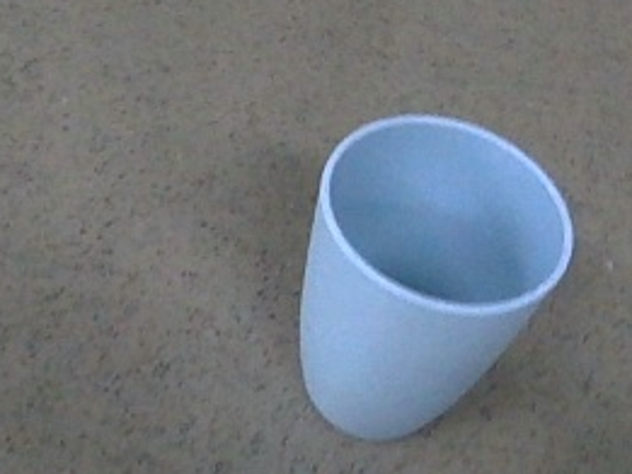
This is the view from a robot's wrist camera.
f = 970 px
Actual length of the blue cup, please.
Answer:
I'd say 0.112 m.
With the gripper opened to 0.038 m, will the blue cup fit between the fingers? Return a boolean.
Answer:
False
